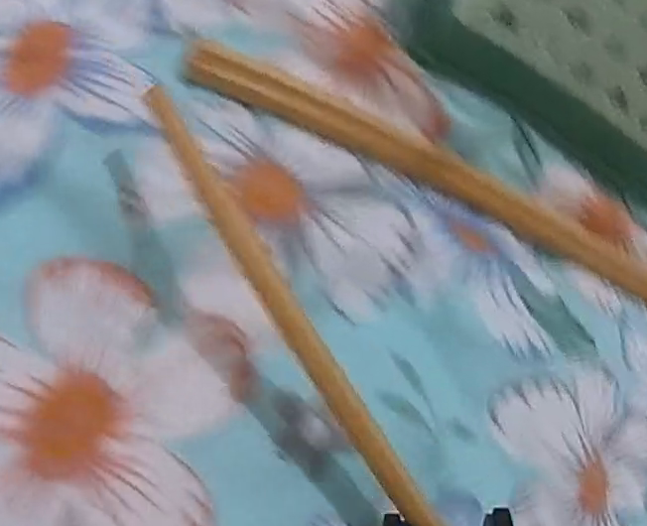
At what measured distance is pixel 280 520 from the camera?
4.39 inches

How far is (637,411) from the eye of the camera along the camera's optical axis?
0.17 meters

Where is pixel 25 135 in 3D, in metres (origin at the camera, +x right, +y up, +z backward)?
(-0.066, 0.030, -0.122)

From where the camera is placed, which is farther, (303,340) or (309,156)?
(309,156)

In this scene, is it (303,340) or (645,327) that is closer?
(303,340)

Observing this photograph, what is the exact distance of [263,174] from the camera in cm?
14.6

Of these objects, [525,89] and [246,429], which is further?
[525,89]

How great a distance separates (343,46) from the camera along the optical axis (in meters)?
0.17

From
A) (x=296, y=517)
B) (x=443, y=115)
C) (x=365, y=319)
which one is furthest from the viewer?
(x=443, y=115)

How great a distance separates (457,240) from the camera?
0.548 feet

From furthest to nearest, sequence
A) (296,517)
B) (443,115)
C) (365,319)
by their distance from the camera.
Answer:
(443,115)
(365,319)
(296,517)

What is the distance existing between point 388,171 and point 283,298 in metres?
0.06

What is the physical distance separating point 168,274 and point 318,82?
75 mm

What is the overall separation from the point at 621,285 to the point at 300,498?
144mm

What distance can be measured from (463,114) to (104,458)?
0.14m

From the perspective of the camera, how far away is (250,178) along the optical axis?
0.14 m

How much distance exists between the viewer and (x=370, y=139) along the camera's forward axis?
165 mm

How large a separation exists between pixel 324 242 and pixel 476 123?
0.250 feet

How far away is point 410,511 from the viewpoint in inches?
4.38

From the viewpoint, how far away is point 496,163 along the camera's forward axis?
0.620 feet

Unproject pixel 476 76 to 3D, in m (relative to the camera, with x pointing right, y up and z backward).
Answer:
(0.052, 0.069, -0.210)

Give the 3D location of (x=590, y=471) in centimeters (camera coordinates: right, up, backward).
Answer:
(7.5, -5.8, -15.3)

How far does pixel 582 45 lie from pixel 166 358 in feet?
0.55
